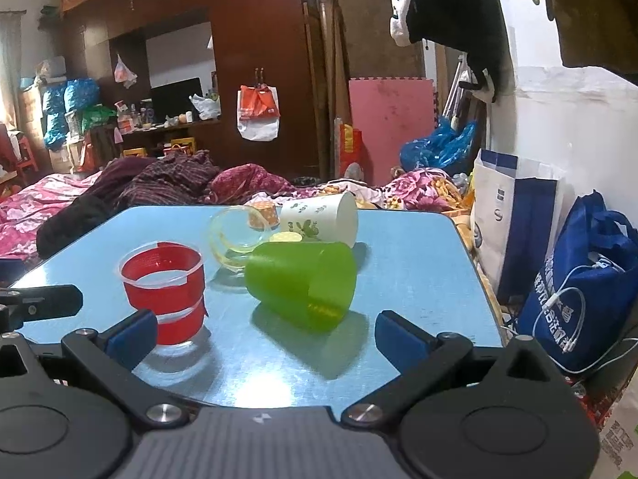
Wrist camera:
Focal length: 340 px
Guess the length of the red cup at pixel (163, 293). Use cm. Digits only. 9.1
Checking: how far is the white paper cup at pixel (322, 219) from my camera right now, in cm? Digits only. 38.5
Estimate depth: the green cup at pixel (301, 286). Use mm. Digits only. 264
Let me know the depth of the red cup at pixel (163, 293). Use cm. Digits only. 24.7
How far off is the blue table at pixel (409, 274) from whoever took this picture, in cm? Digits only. 34.8
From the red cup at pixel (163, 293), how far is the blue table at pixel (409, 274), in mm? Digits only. 252
